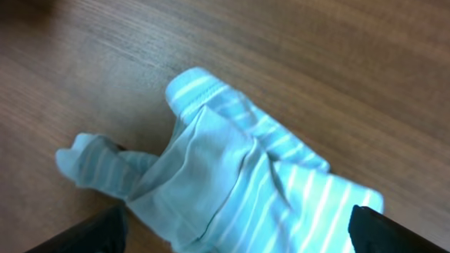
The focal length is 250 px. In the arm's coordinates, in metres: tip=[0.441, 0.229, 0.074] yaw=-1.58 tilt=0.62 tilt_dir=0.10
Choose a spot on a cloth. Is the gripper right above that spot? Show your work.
Cloth: pixel (238, 195)
Going straight down, the gripper lands at: (249, 204)
Error right in the picture ~ -0.006 m
Error up in the picture ~ 0.005 m
Picture right, in the arm's axes = (cos(yaw), sin(yaw)) = (cos(-1.58), sin(-1.58)) = (-0.009, -1.000)
Picture up, in the arm's axes = (-sin(yaw), cos(yaw)) = (1.000, -0.009)
Move = error right * picture right + error up * picture up = -0.006 * (-0.009, -1.000) + 0.005 * (1.000, -0.009) = (0.005, 0.006) m
Goal = tip + move = (0.441, 0.229) + (0.005, 0.006) = (0.446, 0.235) m
Length of the move = sqrt(0.005**2 + 0.006**2) = 0.008 m
Lined up (within 0.02 m)? 0.008 < 0.02, so yes
